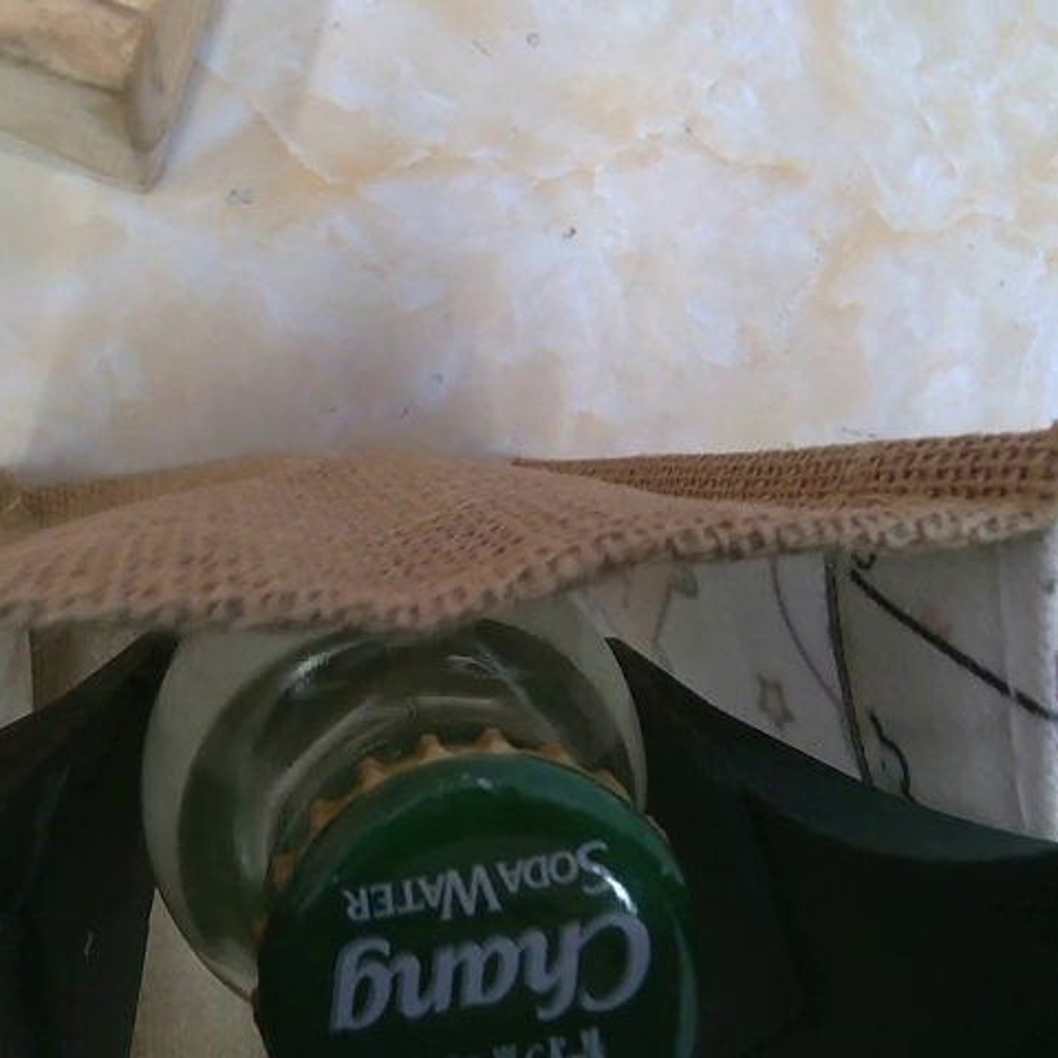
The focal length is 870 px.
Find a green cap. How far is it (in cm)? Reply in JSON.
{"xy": [486, 909], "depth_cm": 7.1}
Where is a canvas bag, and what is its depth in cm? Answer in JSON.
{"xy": [847, 594], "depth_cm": 10.2}
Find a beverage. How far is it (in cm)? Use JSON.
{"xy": [406, 849], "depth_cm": 7.2}
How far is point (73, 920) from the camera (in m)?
0.093
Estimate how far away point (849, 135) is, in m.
0.250
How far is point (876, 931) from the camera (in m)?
0.059
